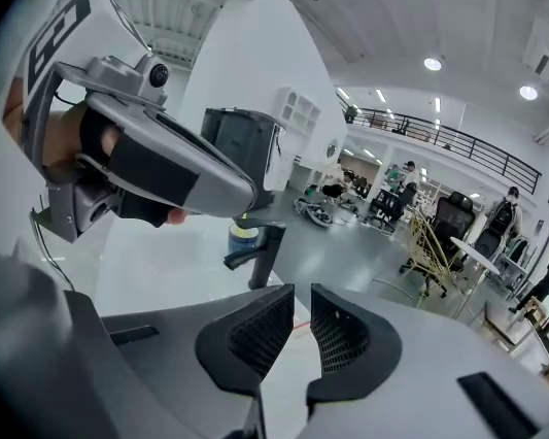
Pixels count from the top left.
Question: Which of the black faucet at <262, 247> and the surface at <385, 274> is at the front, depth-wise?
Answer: The black faucet at <262, 247>.

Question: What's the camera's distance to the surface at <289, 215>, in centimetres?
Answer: 196.4 centimetres.

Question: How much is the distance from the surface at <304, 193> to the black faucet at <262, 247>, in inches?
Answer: 119.3 inches.

